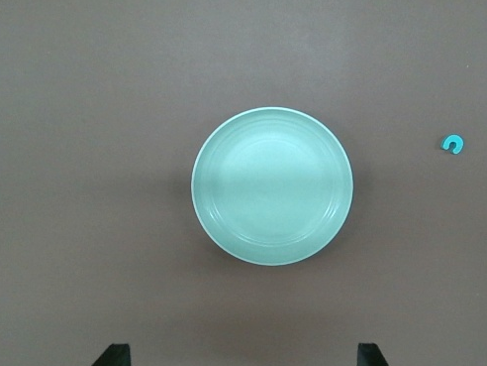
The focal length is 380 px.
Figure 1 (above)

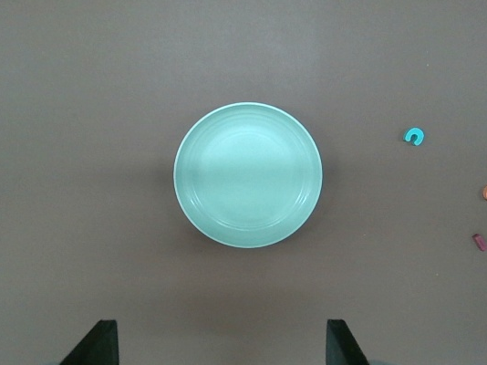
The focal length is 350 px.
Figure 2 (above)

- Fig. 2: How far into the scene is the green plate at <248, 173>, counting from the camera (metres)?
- 0.491 meters
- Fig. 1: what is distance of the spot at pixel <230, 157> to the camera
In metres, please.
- 0.483 meters
